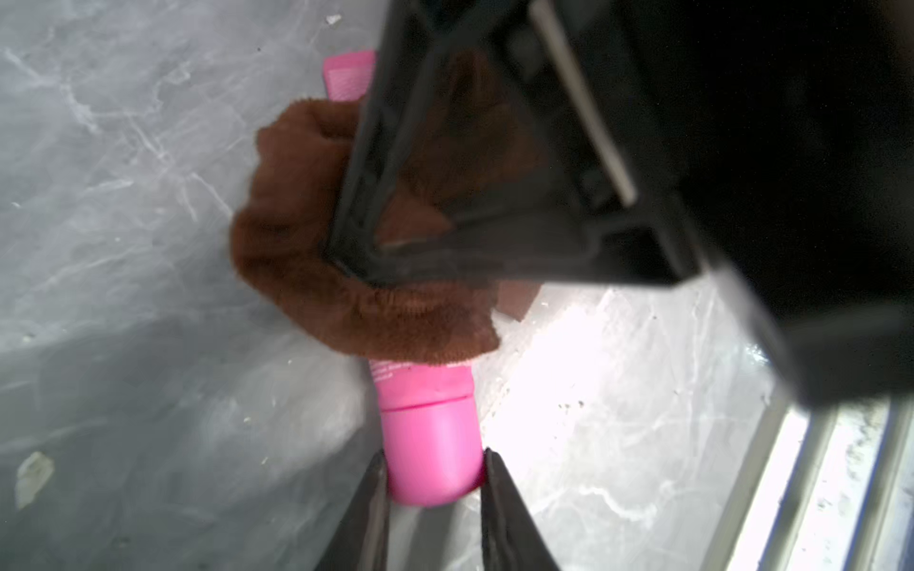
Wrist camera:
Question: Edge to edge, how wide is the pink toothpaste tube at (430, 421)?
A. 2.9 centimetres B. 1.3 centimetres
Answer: A. 2.9 centimetres

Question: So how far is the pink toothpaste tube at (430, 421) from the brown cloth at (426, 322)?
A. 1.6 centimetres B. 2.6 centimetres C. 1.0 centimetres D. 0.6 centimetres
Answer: B. 2.6 centimetres

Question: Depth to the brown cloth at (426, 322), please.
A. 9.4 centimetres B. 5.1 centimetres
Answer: A. 9.4 centimetres

